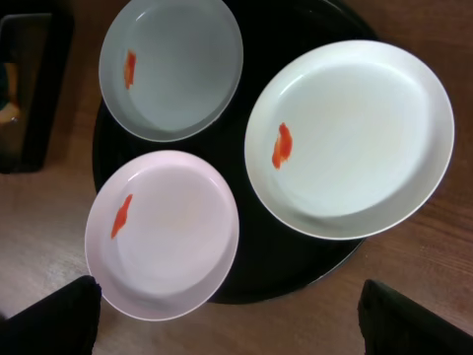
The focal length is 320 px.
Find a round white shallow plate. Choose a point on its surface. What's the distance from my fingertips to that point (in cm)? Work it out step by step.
Where the fingertips would meet: pixel (227, 293), depth ≈ 9.5 cm
Round white shallow plate: pixel (356, 99), depth ≈ 31.7 cm
Forward = object depth − fingertip depth = 31.7 − 9.5 = 22.2 cm
Right of the fingertips ≈ 12.8 cm
Down from the fingertips ≈ -11.2 cm
Straight-line distance = √(forward² + right² + down²) = √(22.2² + 12.8² + (-11.2)²) = 28.0 cm
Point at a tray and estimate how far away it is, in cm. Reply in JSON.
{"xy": [284, 259], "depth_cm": 33.5}
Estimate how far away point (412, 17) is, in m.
0.322
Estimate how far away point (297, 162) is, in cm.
33.4
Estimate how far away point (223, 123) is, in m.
0.381
